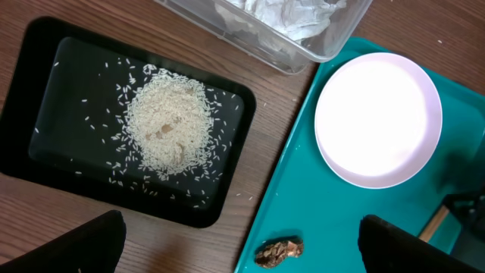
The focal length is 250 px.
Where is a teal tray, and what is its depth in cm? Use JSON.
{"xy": [315, 207], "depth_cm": 35.8}
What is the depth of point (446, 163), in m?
0.37
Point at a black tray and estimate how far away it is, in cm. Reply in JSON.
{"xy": [49, 154], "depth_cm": 31.6}
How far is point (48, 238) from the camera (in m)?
0.33
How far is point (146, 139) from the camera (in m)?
0.32
